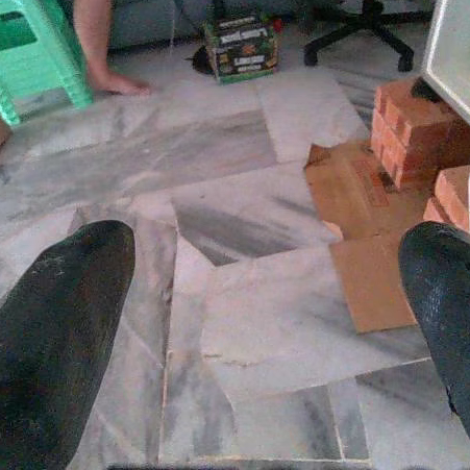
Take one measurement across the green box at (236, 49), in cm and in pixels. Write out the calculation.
Real size: about 23.8 cm
Opposite edges: (208, 54), (276, 42)
Apparent size = sqrt((276 - 208)^2 + (54 - 42)^2) = 69 px
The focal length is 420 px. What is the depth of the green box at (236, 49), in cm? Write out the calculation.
Depth = focal length * real size / apparent size = 420 * 23.8 / 69 = 144.9 cm
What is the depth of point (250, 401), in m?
0.767
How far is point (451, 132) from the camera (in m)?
0.936
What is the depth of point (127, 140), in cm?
136.2
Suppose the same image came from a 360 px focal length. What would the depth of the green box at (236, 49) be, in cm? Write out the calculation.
Depth = focal length * real size / apparent size = 360 * 23.8 / 69 = 124.2 cm
